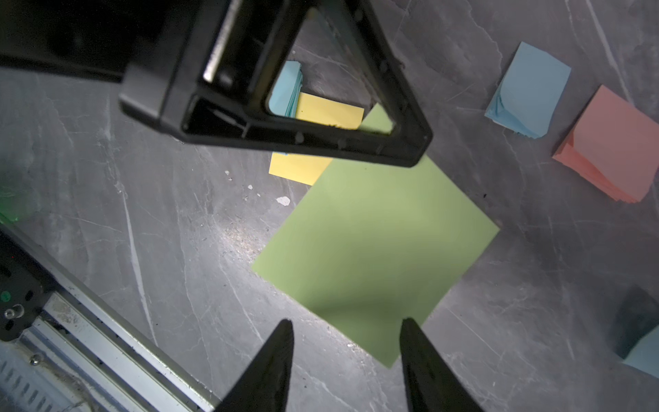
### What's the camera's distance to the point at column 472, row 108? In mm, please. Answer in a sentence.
Looking through the camera, the point at column 472, row 108 is about 218 mm away.

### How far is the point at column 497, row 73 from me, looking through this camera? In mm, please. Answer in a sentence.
Measured from the camera, the point at column 497, row 73 is 217 mm away.

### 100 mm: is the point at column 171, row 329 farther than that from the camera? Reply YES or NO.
YES

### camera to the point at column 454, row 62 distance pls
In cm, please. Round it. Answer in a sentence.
From the viewpoint of this photo, the point at column 454, row 62 is 22 cm away.

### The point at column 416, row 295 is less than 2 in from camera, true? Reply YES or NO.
NO

